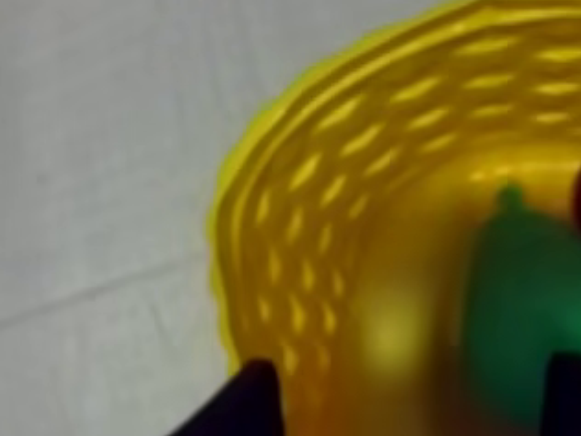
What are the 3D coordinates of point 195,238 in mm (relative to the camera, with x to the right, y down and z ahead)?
(-42, 9, 318)

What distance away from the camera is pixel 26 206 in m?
0.351

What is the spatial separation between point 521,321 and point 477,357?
0.071 ft

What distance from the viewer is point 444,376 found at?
10.45 inches

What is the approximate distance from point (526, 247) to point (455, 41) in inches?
2.82

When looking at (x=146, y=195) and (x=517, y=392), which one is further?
(x=146, y=195)

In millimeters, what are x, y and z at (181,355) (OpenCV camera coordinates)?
(-49, 59, 308)

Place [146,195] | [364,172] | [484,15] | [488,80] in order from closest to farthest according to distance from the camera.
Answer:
[484,15] < [488,80] < [364,172] < [146,195]

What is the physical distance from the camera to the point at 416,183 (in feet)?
0.904

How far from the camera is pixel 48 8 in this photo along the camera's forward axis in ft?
1.240

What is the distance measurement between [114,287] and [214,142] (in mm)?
81

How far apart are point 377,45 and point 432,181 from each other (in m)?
0.093

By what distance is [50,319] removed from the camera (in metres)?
0.332

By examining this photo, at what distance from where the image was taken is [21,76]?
0.373 metres

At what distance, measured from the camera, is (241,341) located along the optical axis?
18.9cm

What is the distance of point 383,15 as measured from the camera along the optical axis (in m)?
0.315

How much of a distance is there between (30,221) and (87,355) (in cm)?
7.6

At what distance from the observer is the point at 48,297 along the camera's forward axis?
0.335 metres

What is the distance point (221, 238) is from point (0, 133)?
230 mm

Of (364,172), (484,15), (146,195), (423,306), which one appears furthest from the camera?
(146,195)

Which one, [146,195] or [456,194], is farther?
[146,195]

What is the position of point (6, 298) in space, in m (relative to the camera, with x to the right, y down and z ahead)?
(-0.146, 0.040, 0.343)

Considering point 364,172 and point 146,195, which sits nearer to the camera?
point 364,172
